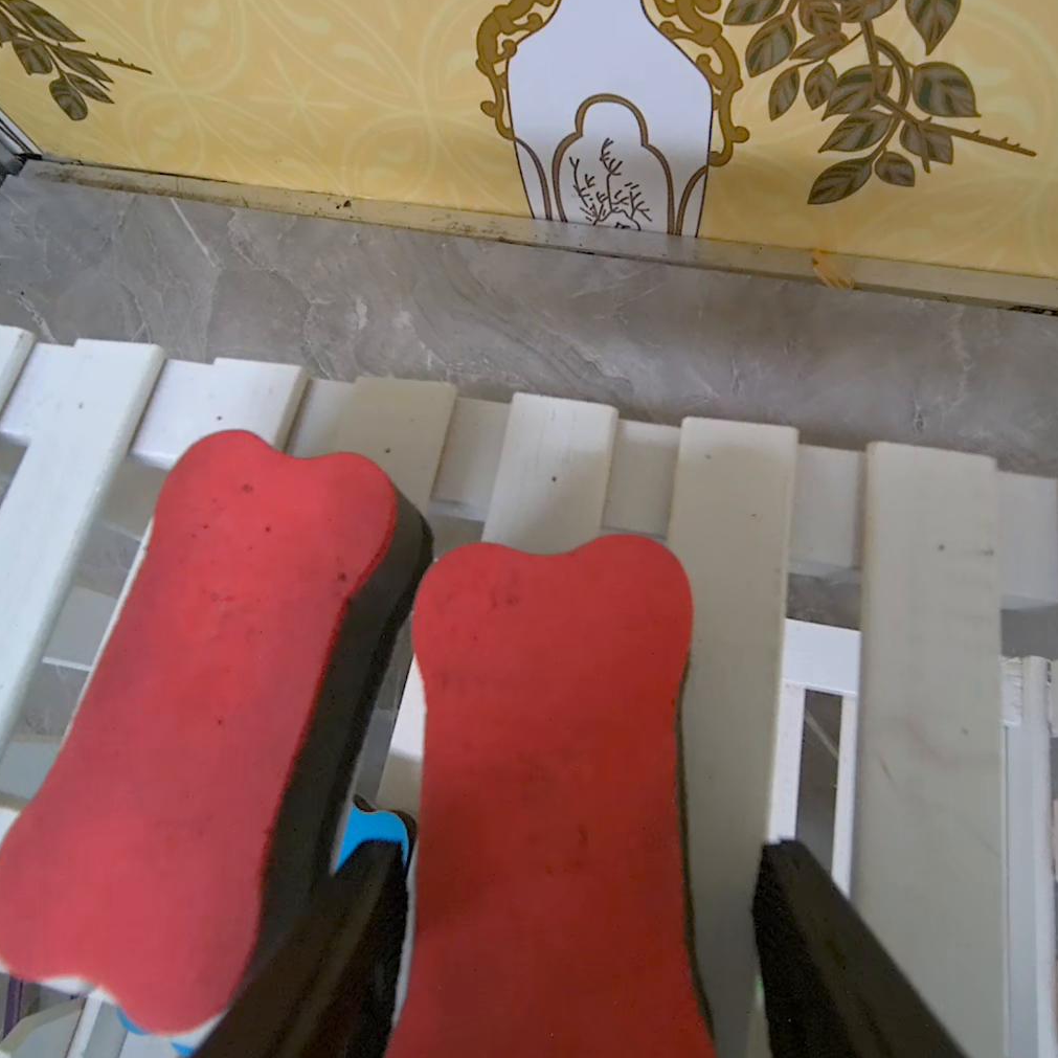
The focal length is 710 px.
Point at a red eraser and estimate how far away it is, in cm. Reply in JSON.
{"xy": [158, 871], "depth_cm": 8.6}
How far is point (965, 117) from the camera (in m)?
0.376
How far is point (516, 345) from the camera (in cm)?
46.6
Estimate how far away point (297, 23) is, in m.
0.423
